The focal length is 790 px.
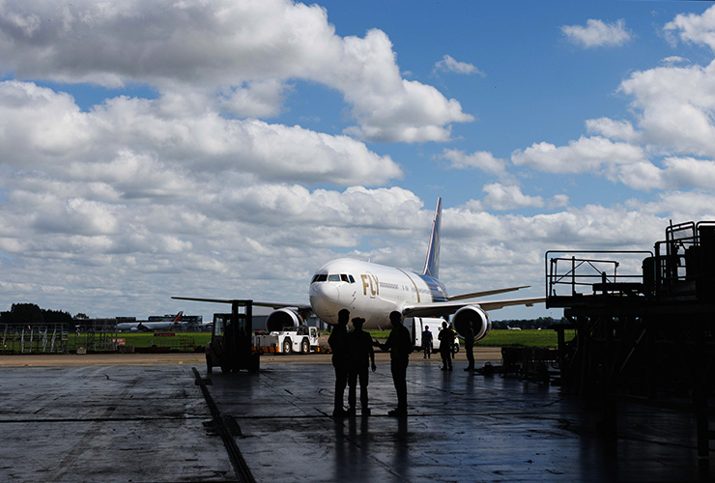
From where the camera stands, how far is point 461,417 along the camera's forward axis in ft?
46.6

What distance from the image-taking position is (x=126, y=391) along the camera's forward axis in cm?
1972

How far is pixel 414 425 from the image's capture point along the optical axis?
42.7 ft

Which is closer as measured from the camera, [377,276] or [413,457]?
[413,457]

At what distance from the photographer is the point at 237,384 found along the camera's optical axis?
2186cm

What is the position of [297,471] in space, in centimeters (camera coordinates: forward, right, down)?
(874, -67, 256)

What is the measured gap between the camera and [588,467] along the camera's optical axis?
9.06m

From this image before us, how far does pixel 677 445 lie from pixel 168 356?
37.4m

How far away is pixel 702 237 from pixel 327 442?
5746 mm

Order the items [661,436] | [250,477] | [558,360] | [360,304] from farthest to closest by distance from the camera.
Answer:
[360,304] → [558,360] → [661,436] → [250,477]

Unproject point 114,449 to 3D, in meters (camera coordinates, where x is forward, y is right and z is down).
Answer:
(10.42, -3.22, 2.76)

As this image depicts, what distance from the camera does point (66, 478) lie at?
8.37 metres

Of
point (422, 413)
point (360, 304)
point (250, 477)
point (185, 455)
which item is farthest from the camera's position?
point (360, 304)

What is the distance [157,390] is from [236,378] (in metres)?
4.96

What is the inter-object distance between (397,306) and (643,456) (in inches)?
1374

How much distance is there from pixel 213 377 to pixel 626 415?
14430 millimetres

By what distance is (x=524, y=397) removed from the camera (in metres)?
18.5

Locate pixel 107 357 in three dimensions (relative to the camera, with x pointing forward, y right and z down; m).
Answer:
(43.16, -13.69, 6.38)

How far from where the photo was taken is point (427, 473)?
8.65 metres

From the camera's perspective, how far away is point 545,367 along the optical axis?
78.5 feet

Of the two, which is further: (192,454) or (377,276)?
(377,276)

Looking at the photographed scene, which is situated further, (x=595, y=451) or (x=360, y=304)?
(x=360, y=304)

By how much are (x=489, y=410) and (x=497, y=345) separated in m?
54.6
